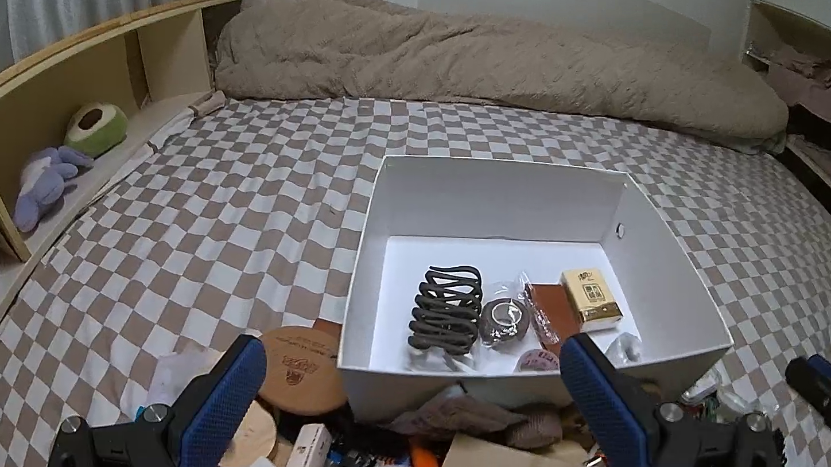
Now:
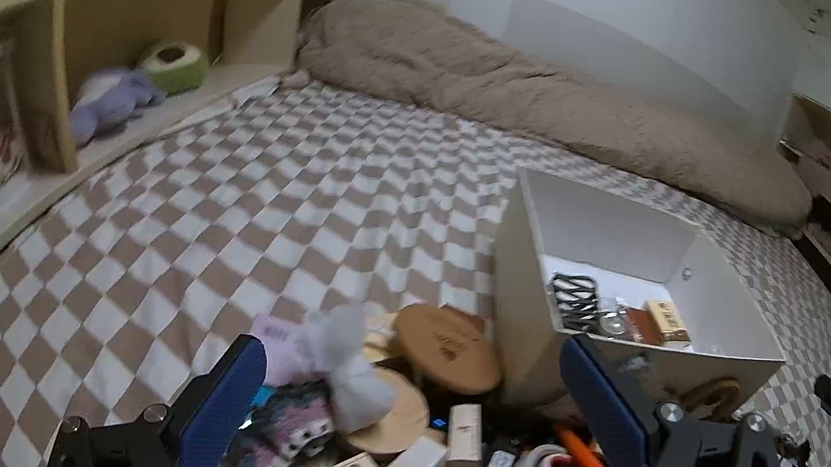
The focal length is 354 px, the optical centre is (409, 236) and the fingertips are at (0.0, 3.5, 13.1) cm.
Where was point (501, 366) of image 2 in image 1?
[343, 386]
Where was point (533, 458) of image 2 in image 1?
out of view
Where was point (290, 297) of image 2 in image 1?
[187, 335]
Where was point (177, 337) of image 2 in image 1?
[108, 386]
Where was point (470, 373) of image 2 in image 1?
[314, 394]
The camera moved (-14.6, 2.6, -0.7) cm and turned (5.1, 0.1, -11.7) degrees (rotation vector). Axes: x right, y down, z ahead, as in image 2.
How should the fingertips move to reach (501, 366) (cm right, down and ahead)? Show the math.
Match in image 1: (343, 386)
Lens distortion: small
Corrected for the turn = (343, 386) rotated by (-5.1, -0.1, 11.7) degrees = (306, 407)
Parallax in x = 306 − 501 = -195 px
Pixels from centre = 306 − 409 = -103 px
Depth = (focal length × move right − pixels from centre × move ahead) / parallax = (354 × (-14.6) − (-103) × (-0.7)) / (-195) = (-5168.4 − 72.1) / (-195) = -5240.5 / (-195) = 26.9 cm
Right of the camera ≈ 7.5 cm
Down from the camera ≈ 10.7 cm
Offset = (right, down, depth) − fingertips = (7.5, 10.7, 26.9) − (0.0, 3.5, 13.1) = (7.5, 7.2, 13.8) cm
Between the fingers? no
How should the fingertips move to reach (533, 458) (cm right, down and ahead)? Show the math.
Match in image 1: out of view, so can't triangulate
Depth by eye ≈ 18.1 cm
Right of the camera ≈ 7.8 cm
Down from the camera ≈ 14.0 cm
Offset = (right, down, depth) − fingertips = (7.8, 14.0, 18.1) − (0.0, 3.5, 13.1) = (7.8, 10.5, 5.0) cm
Between the fingers? no
